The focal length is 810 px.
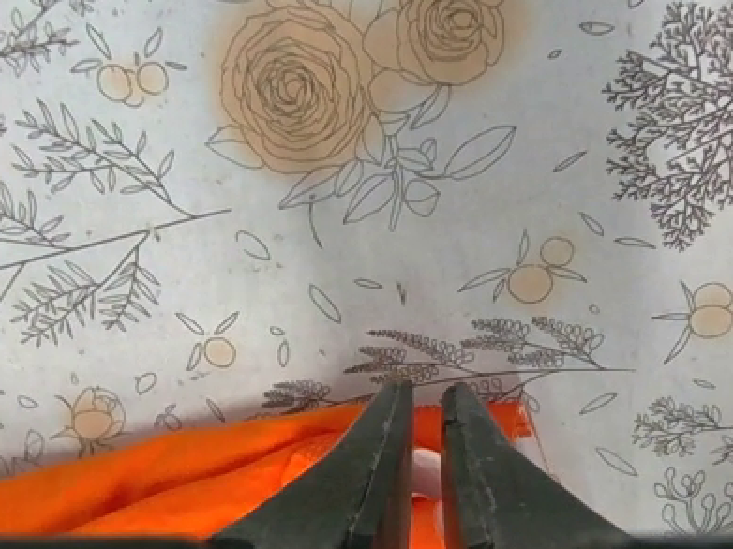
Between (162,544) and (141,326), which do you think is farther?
(141,326)

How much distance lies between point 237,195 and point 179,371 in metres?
0.056

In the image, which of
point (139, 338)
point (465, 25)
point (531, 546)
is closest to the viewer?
point (531, 546)

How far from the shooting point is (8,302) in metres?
0.242

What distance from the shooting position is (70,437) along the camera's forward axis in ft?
0.825

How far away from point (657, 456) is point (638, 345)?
0.033 m

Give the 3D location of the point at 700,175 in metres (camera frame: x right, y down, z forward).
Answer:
(0.082, -0.024, 0.194)

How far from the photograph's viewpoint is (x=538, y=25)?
0.629 ft

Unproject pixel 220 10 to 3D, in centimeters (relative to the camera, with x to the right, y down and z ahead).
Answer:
(-3.6, -6.5, 20.6)

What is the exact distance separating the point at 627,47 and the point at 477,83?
1.43 inches

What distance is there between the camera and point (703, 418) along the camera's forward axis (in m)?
0.211

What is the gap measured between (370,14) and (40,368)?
0.463 ft

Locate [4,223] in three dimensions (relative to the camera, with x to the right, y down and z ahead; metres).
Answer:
(-0.100, -0.014, 0.234)

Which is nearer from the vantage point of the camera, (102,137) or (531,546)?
(531,546)

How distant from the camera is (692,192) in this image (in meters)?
0.195

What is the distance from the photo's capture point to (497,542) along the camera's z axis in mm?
77

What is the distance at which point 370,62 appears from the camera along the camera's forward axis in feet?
0.663

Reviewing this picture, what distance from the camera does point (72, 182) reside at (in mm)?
227

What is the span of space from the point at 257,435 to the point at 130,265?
0.195 feet

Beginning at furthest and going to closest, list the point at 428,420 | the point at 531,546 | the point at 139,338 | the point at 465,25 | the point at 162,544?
the point at 139,338, the point at 428,420, the point at 465,25, the point at 531,546, the point at 162,544

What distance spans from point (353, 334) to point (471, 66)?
7.8 centimetres

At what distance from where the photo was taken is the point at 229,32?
8.15 inches

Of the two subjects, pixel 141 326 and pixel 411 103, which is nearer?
pixel 411 103
